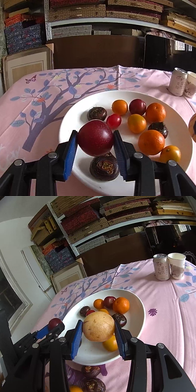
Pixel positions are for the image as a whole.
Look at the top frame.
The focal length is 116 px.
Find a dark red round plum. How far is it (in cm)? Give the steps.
Pixel: (95, 137)
Edges: (81, 149), (110, 128)
Size in the image = √((110 - 81)² + (149 - 128)²) = 36 px
Actual size ≈ 3.5 cm
Depth = focal length · actual size / size in the image = 116 · 3.5 / 36 = 11.3 cm
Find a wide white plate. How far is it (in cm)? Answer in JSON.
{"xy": [124, 189], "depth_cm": 12.2}
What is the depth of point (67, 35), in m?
0.951
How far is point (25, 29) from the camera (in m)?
0.896
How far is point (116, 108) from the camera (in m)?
0.245
